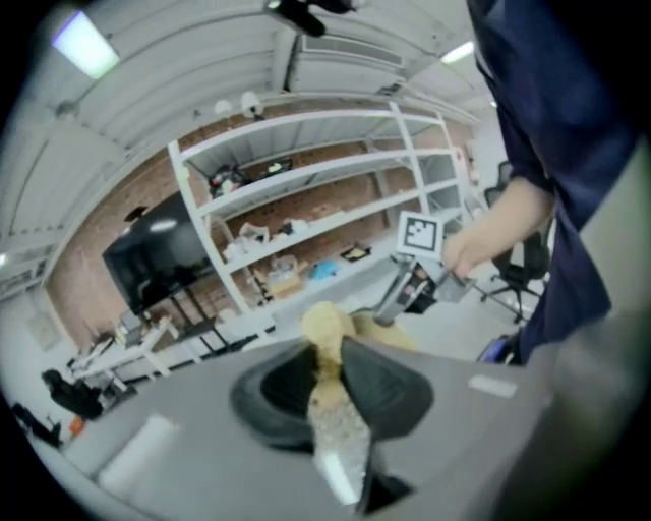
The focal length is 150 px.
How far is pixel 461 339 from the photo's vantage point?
820 mm

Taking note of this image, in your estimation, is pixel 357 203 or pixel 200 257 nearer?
pixel 200 257

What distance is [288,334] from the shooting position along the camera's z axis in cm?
138.8

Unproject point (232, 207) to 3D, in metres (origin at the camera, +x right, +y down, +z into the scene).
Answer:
(-0.724, -0.402, 1.035)

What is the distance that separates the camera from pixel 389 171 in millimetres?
1821

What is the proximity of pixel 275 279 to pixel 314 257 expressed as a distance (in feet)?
2.163

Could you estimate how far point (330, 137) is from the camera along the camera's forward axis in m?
1.356

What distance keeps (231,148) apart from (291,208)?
790mm

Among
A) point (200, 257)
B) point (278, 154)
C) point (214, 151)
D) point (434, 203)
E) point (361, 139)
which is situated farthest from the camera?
point (434, 203)

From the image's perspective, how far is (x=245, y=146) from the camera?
937 mm

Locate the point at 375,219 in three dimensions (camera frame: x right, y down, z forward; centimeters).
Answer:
(63.5, -52.1, 190.1)

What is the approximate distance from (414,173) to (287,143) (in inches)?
49.01

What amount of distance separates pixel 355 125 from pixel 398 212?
47.47 inches

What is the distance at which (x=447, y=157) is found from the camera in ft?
5.150

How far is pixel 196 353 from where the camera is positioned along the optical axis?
4.337 ft

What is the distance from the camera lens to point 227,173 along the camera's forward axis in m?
0.847
